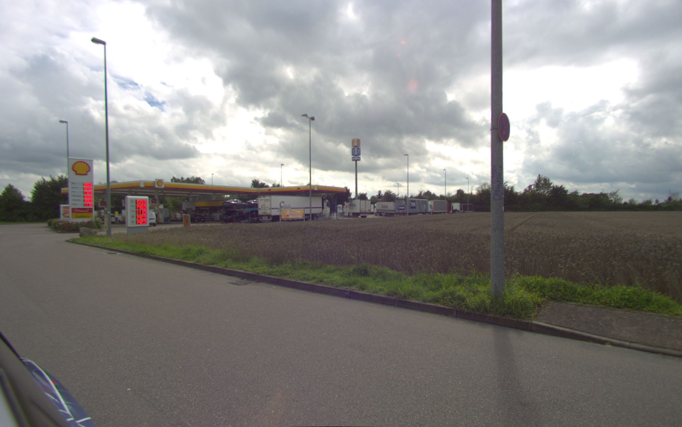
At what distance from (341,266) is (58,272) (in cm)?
795

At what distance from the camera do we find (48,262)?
39.8ft

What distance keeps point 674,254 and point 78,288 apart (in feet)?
37.5

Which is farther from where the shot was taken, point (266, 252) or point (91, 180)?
point (91, 180)

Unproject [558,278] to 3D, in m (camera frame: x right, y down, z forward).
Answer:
(3.78, 1.09, 6.02)

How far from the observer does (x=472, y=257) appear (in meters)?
7.35

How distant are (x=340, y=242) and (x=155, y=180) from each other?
45.2m

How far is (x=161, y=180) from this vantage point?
4819 cm

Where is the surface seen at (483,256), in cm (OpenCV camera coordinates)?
(337, 98, 807)

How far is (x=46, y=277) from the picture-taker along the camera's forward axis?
29.3 feet

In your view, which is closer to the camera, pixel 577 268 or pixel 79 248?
pixel 577 268

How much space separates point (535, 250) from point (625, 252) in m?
1.73

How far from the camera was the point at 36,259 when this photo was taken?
41.9ft

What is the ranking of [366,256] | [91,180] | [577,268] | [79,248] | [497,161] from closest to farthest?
[497,161] < [577,268] < [366,256] < [79,248] < [91,180]

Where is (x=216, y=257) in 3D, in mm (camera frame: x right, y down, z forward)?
(-3650, 1351, 10862)

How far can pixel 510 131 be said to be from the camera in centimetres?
530

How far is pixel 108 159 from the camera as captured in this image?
22563mm

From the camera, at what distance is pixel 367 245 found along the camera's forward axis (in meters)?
8.99

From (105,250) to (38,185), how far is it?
7745cm

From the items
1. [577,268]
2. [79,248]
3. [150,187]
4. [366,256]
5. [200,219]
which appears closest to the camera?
[577,268]

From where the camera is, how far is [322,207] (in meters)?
64.0

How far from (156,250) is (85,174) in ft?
95.8

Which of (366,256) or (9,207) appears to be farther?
(9,207)
